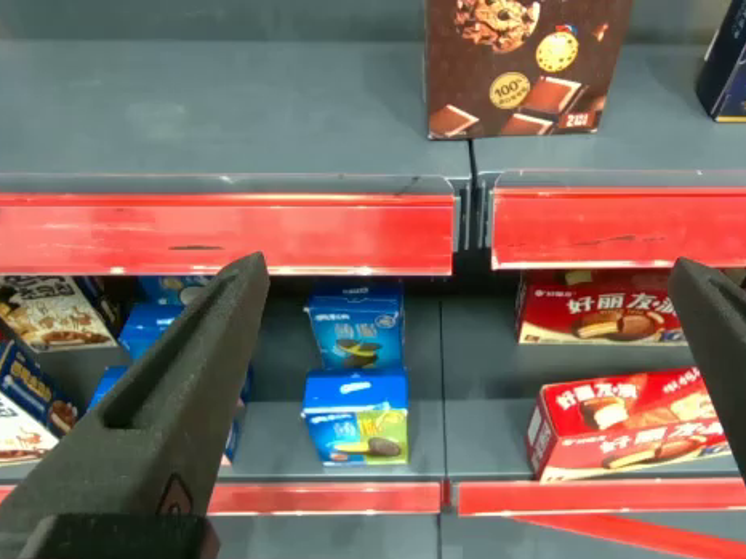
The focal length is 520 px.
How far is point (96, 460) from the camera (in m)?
0.066
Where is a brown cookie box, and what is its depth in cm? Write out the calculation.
Pixel: (522, 64)
Edge pixels: (426, 69), (613, 69)
Span in pixels = 613 - 426 = 187 px
Real span ≈ 9.5 cm
Depth = focal length · real span / span in pixels = 520 · 9.5 / 187 = 26.4 cm
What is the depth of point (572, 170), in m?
0.267
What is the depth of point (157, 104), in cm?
29.9
